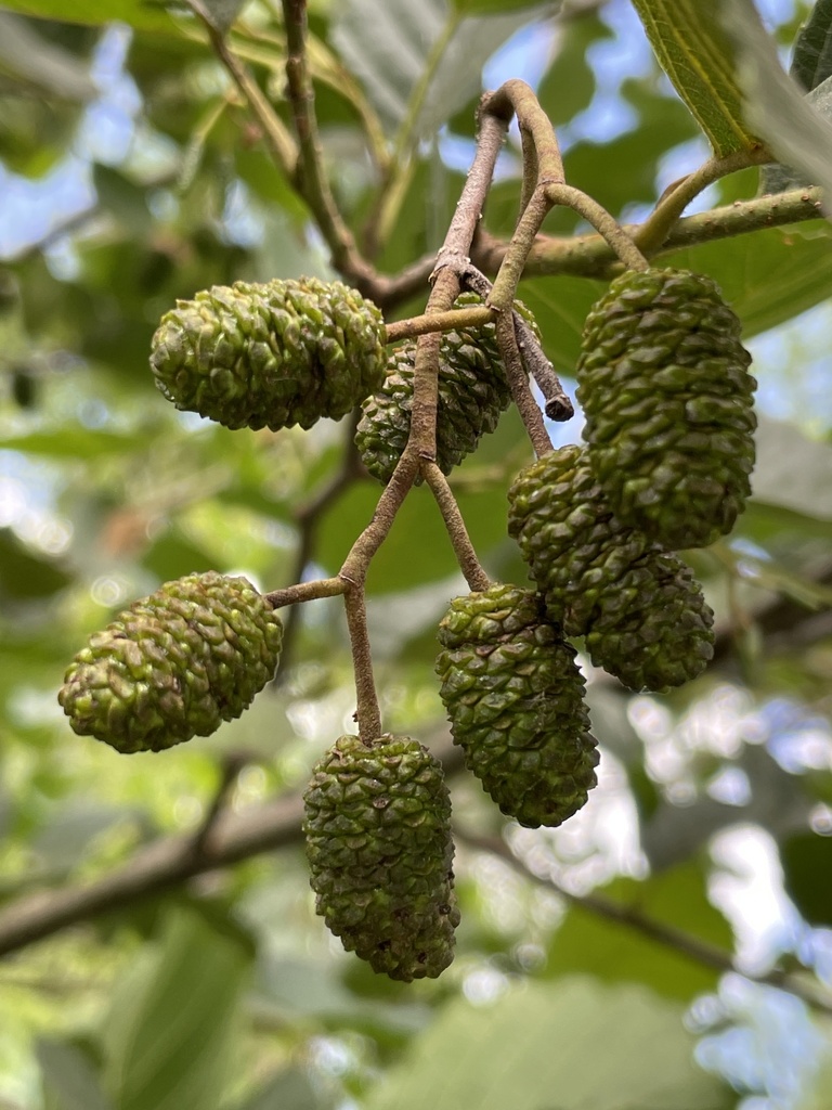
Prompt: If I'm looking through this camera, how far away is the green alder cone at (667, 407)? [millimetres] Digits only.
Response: 123

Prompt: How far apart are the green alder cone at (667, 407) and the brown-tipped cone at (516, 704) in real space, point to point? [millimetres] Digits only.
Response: 27

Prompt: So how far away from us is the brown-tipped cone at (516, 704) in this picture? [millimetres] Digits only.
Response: 132

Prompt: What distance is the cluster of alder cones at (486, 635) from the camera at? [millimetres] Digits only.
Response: 135

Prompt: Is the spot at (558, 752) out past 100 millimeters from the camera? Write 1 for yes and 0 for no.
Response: 1

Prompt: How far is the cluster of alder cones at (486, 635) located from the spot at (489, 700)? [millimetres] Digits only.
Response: 6

